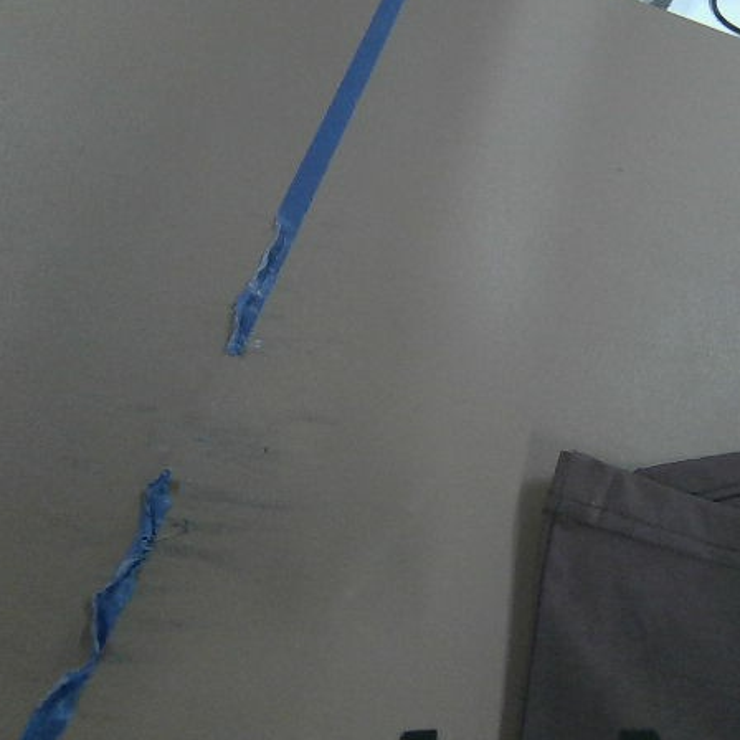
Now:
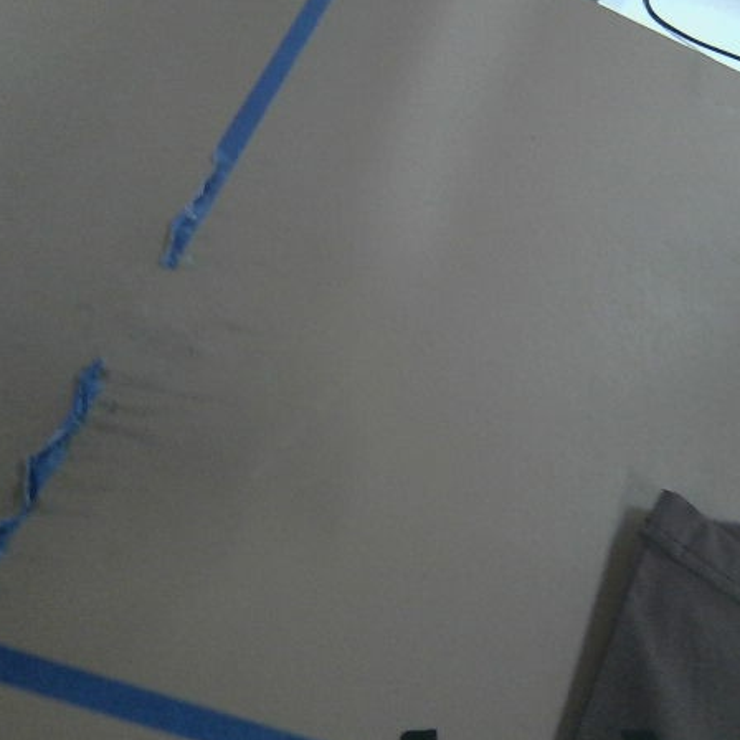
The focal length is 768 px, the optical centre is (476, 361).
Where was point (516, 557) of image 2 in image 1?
out of view
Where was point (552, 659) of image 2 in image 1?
out of view
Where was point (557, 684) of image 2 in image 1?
out of view
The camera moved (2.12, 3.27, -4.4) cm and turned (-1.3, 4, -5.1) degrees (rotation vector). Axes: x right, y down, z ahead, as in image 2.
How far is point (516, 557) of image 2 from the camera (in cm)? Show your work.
In image 1: out of view, so can't triangulate
Depth ≈ 29.3 cm
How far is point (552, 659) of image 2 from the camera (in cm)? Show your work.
In image 1: out of view, so can't triangulate
Depth ≈ 28.2 cm
